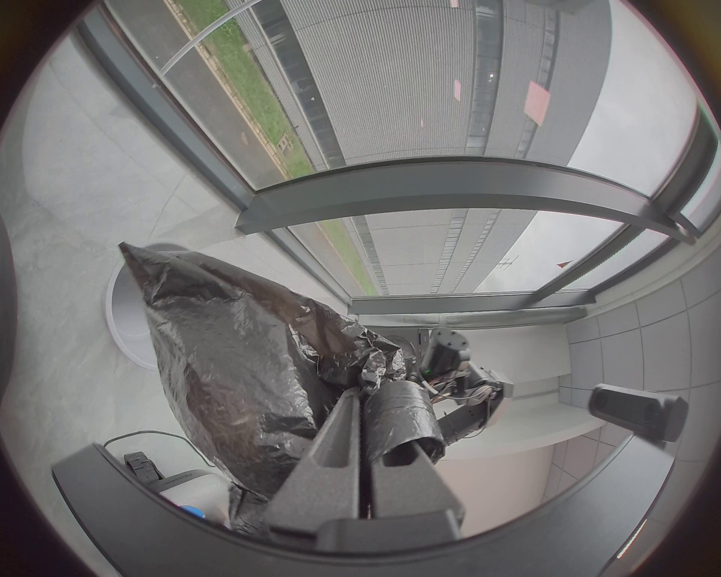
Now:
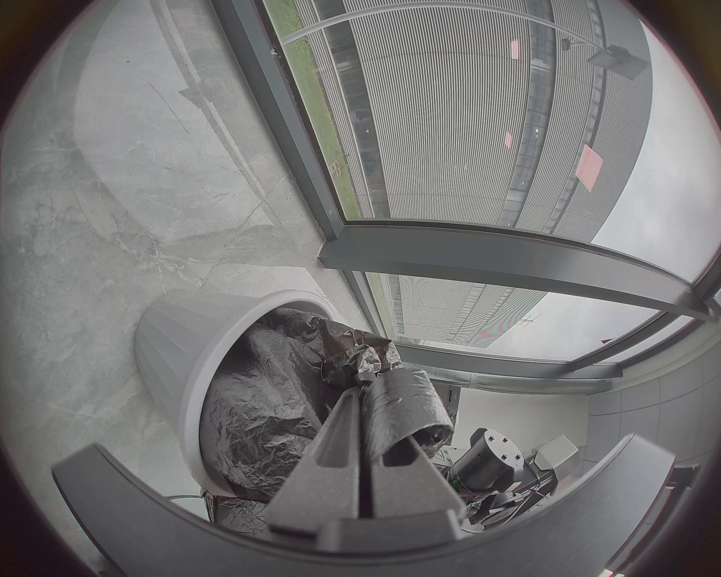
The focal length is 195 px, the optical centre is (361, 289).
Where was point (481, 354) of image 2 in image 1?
[446, 294]
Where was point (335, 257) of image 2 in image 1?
[252, 223]
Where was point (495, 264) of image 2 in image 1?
[375, 192]
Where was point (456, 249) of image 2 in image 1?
[339, 188]
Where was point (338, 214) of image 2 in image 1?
[245, 187]
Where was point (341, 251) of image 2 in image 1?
[256, 216]
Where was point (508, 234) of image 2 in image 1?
[393, 163]
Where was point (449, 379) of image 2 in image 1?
[418, 324]
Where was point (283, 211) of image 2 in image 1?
[191, 197]
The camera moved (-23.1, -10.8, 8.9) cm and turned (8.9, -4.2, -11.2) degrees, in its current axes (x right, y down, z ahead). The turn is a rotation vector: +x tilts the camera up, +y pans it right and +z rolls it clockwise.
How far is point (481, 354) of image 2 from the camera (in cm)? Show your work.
Match in image 1: (446, 294)
Lens distortion: too large to triangulate
Depth ≈ 144.3 cm
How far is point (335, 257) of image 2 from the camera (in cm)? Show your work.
Match in image 1: (252, 223)
Lens distortion: too large to triangulate
Depth ≈ 57.0 cm
